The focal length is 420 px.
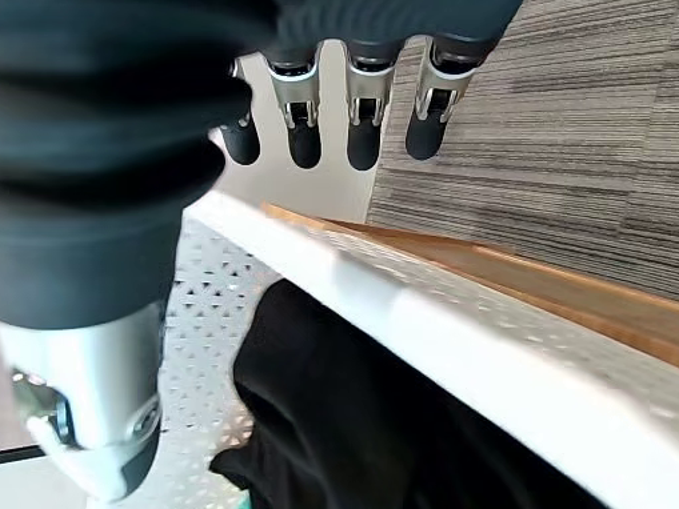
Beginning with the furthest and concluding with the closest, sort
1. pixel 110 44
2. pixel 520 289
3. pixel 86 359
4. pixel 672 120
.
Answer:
pixel 672 120 > pixel 520 289 > pixel 86 359 > pixel 110 44

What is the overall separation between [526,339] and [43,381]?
0.079 meters

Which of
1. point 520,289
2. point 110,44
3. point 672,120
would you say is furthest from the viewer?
point 672,120

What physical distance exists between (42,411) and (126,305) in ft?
0.079

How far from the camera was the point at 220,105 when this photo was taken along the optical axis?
0.062m

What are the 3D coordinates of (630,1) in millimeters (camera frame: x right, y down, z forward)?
(437, -380, 646)

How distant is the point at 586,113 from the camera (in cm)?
68.0

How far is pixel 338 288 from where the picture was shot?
0.106 m

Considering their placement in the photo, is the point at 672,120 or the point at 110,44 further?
the point at 672,120

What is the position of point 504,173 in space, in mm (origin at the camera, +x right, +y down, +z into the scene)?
(295, -144, 763)

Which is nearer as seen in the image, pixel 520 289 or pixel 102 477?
pixel 102 477

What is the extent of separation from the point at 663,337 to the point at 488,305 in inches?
3.11

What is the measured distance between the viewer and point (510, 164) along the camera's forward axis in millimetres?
756

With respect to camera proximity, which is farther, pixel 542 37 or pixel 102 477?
pixel 542 37

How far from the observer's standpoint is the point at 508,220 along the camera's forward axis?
0.752 m

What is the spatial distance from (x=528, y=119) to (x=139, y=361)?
0.799 m

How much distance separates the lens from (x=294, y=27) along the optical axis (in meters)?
0.071

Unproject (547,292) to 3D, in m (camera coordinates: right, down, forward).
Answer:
(0.084, 0.016, 0.173)

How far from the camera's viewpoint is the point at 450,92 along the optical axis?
14.2 cm

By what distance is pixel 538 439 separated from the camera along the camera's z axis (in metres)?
0.062

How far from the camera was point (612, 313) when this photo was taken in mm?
152

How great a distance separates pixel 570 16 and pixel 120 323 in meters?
0.857
